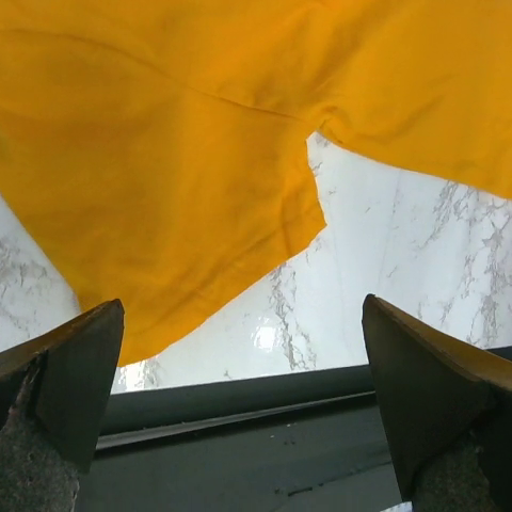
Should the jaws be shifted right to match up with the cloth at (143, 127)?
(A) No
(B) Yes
A
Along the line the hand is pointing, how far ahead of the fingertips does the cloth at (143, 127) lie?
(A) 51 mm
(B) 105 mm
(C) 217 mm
B
